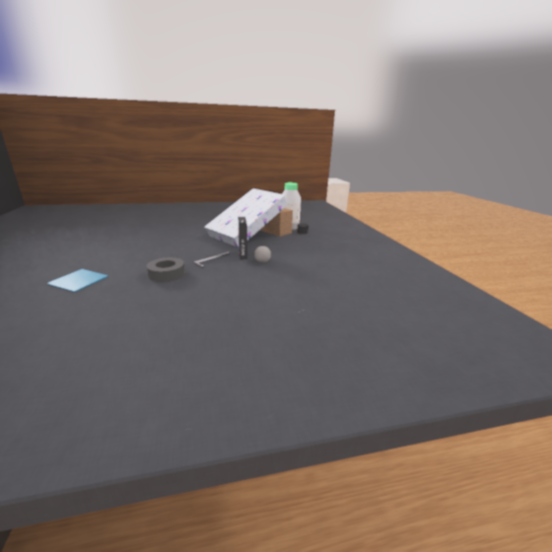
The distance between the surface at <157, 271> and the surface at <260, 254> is 177 millimeters.
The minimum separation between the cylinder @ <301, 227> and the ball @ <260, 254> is 183 millimeters.
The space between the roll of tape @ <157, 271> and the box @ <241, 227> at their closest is 106 millimeters.
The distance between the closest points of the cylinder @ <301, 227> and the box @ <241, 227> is 173 millimeters.
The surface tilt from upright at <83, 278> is 90 degrees.
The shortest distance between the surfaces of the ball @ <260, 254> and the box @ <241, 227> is 16 millimeters.
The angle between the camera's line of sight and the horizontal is 25 degrees.
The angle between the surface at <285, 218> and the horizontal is 90 degrees.
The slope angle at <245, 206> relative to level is 25 degrees.
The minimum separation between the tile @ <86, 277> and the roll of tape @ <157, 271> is 63 millimeters.
